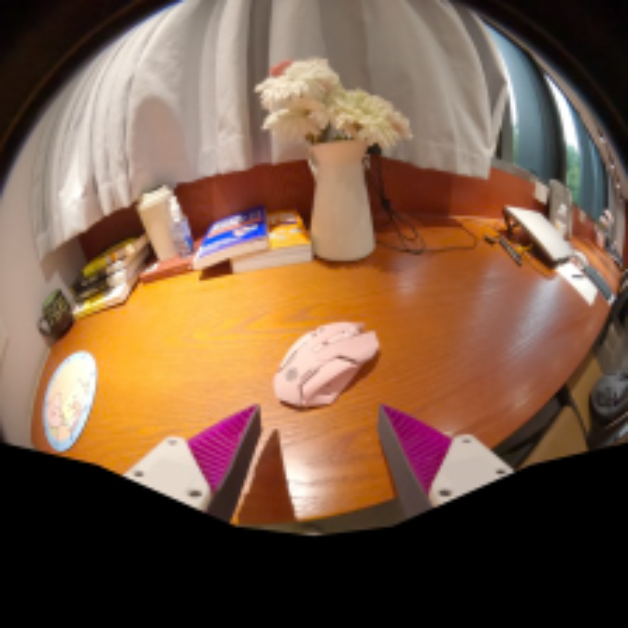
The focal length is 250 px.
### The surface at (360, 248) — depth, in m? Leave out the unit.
0.42

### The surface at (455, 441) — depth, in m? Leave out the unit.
0.09

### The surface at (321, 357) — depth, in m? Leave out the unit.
0.23

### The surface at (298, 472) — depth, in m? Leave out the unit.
0.18

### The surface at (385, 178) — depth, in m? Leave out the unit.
0.56

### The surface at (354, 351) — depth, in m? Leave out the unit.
0.24

